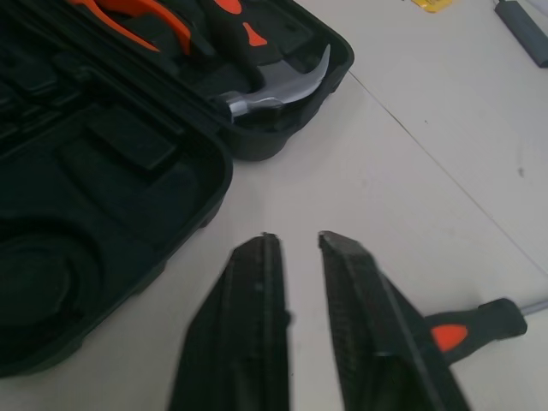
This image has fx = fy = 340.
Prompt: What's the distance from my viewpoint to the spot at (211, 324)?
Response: Roughly 63 mm

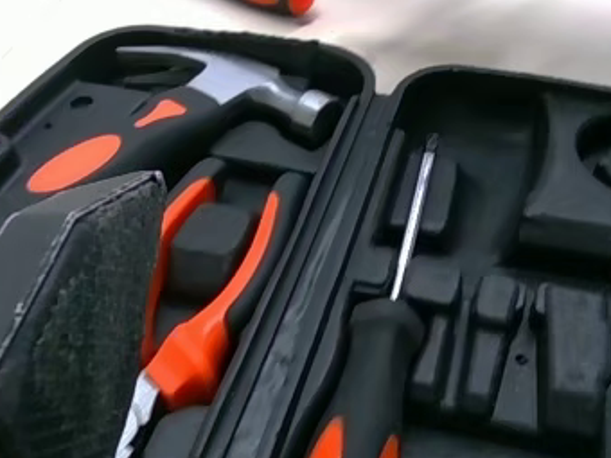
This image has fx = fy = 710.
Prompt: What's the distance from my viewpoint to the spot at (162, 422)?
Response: Roughly 193 mm

